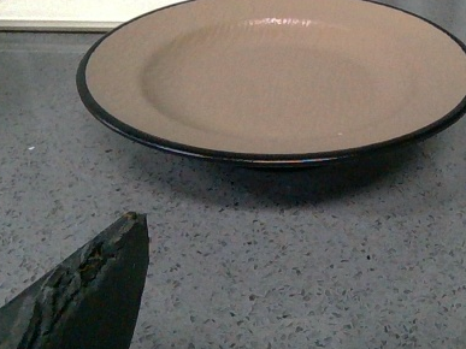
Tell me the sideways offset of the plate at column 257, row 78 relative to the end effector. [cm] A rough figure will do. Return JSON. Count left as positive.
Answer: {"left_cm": 3}
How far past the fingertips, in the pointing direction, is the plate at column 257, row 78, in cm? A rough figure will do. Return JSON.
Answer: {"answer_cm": 21}
